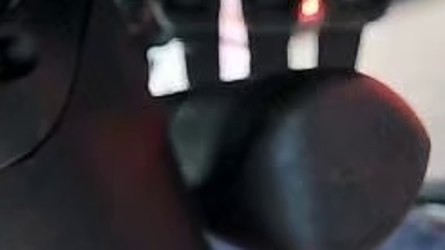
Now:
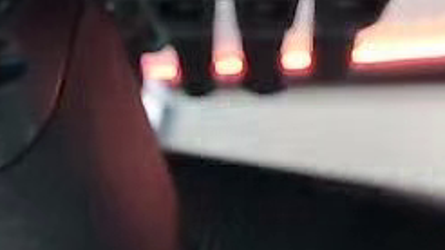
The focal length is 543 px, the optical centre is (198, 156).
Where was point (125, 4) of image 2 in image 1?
on the gripper
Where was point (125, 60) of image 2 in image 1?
on the gripper
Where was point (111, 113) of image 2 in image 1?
on the gripper
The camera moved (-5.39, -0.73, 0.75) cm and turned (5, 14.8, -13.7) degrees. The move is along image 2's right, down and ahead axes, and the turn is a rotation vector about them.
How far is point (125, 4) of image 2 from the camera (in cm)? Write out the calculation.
In image 1: it moves with the camera, so can't triangulate
Estimated depth ≈ 9.5 cm
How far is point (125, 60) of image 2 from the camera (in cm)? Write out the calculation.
In image 1: it moves with the camera, so can't triangulate
Estimated depth ≈ 7.0 cm
